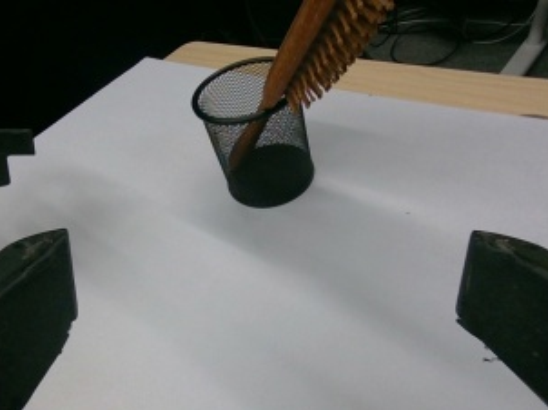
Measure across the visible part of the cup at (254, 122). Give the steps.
Physical size ≈ 12.9 cm
Endpoints: (229, 65), (288, 201)
Apparent size = √((288 − 229)² + (201 − 65)²) = 148 px
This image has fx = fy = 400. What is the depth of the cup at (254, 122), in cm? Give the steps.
Depth = focal length × physical size / apparent size = 400 × 12.9 / 148 = 34.9 cm
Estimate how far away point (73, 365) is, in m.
0.299
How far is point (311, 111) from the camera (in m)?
0.432
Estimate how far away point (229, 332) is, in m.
0.282
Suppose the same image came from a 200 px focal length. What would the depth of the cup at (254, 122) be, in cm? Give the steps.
Depth = focal length × physical size / apparent size = 200 × 12.9 / 148 = 17.4 cm
